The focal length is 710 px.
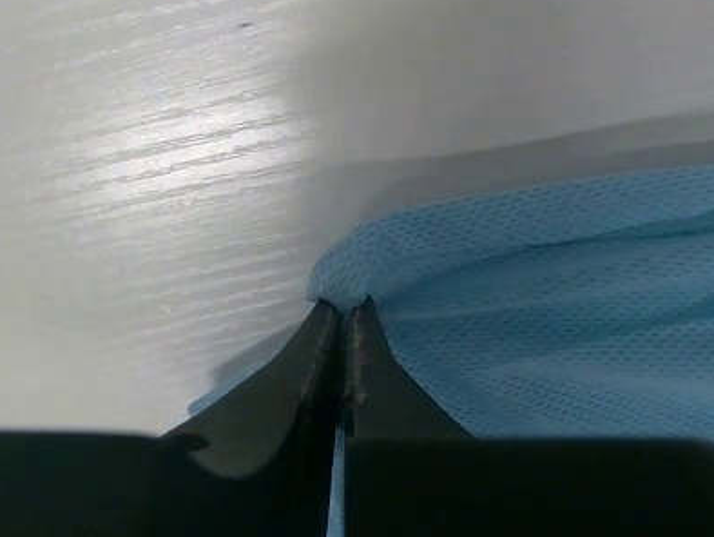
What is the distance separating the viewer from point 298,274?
0.164m

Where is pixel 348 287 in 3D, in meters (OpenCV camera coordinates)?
(-0.002, 0.004, 0.155)

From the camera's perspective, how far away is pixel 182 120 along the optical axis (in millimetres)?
154

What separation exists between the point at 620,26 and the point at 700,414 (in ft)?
0.304

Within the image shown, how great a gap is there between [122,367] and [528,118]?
0.366 ft

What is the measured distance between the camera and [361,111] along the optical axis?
15.1 cm

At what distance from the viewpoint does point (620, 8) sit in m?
0.140

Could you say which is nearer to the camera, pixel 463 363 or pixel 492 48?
pixel 492 48

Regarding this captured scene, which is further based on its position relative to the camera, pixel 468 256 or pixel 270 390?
pixel 468 256

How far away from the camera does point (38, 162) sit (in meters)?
0.160

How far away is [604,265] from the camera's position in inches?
6.13

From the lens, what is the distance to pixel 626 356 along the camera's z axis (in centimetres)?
16.4

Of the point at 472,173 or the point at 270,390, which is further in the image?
the point at 472,173

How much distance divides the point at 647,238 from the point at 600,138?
0.026m

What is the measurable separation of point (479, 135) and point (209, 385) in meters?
0.088

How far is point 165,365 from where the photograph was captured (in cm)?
17.4

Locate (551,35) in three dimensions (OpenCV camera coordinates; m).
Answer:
(0.040, -0.048, 0.143)
